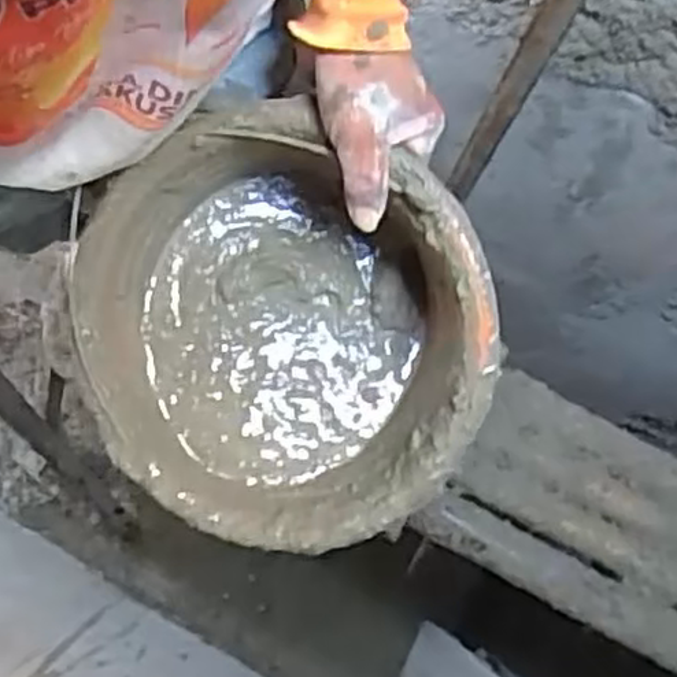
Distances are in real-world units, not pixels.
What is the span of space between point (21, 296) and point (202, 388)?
31.67 inches

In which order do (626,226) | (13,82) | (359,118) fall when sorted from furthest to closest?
1. (626,226)
2. (359,118)
3. (13,82)

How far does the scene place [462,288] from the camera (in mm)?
535

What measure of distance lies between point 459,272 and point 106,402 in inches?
8.94

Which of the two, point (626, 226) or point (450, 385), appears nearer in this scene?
point (450, 385)

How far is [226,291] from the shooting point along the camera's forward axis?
62.2 cm

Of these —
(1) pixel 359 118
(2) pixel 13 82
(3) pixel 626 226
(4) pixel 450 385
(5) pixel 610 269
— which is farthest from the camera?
(5) pixel 610 269

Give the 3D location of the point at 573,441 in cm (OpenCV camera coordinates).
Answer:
(32.1, 14.0, 134.0)

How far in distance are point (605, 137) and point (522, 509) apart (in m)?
0.548

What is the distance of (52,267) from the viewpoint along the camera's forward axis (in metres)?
1.321

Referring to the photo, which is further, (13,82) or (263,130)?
(263,130)

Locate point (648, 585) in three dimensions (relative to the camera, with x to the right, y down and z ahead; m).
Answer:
(0.408, 0.325, 1.311)

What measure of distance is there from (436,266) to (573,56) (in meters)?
0.780

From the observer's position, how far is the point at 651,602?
1.317m

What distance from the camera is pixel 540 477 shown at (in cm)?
132.7

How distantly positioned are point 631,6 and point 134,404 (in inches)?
33.32

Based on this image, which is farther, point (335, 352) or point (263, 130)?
point (335, 352)

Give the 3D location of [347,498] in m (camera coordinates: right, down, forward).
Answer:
(0.005, 0.097, 0.585)

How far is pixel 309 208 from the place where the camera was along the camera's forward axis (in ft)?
2.088

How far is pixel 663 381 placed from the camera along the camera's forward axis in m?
2.270

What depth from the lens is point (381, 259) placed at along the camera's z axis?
639 millimetres

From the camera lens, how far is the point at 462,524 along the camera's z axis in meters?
1.305

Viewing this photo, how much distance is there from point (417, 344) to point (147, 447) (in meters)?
0.190
